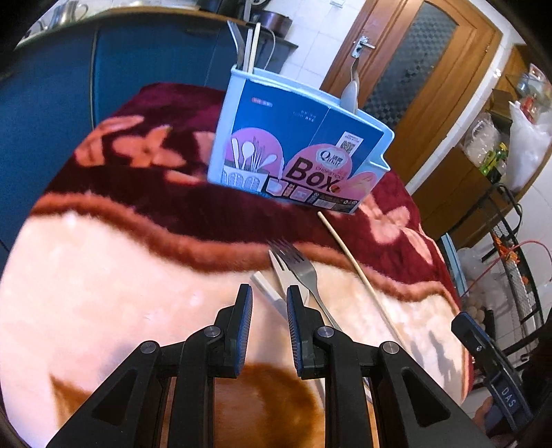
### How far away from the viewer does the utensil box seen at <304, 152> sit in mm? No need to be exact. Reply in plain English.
It's roughly 170 mm from the lens.

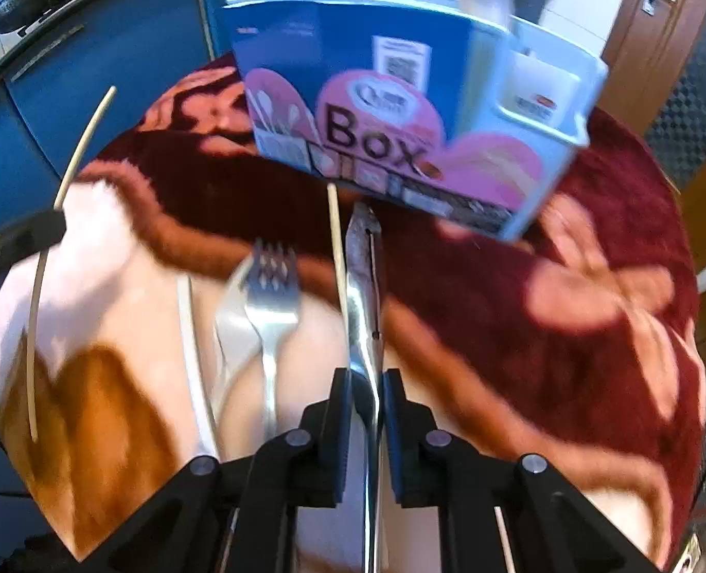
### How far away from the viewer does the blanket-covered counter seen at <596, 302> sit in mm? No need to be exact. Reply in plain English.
It's roughly 142 mm from the lens.

